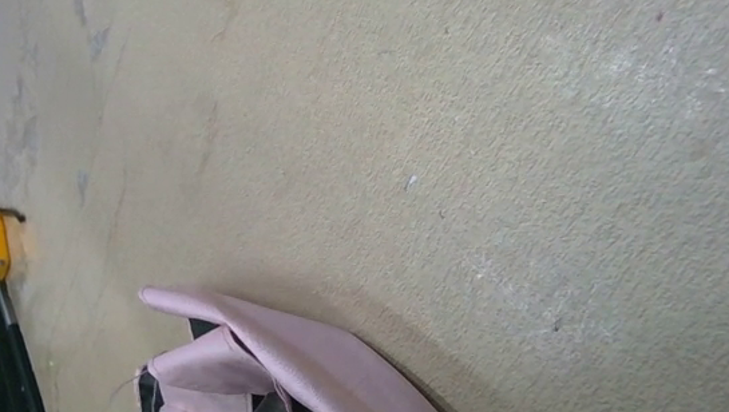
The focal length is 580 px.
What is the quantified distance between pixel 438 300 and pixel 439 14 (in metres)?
0.057

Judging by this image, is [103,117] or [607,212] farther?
[103,117]

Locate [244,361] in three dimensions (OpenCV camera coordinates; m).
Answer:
(-0.030, 0.039, 0.141)

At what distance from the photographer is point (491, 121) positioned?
11.1 centimetres

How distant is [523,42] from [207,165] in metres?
0.116

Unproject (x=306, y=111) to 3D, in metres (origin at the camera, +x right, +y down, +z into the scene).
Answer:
(-0.015, -0.024, 0.151)

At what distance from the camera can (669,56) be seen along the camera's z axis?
3.53 inches

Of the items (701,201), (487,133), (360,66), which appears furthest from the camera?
(360,66)

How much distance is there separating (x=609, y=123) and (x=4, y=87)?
465 mm

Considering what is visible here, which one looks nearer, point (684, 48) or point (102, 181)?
point (684, 48)

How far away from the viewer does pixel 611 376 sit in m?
0.094

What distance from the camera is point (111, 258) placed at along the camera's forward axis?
259 mm

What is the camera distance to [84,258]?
28.9cm

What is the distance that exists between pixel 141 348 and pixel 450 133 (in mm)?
178

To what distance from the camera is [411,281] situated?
0.409 feet

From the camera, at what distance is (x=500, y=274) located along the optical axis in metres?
0.109

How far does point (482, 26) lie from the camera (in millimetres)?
113

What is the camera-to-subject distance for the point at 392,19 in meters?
0.129

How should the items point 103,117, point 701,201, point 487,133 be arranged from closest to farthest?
1. point 701,201
2. point 487,133
3. point 103,117

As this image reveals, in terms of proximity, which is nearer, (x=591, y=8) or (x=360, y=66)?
(x=591, y=8)

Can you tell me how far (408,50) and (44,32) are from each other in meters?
0.301

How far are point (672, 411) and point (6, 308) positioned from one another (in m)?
0.484

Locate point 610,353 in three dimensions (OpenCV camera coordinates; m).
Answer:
(0.039, 0.023, 0.094)
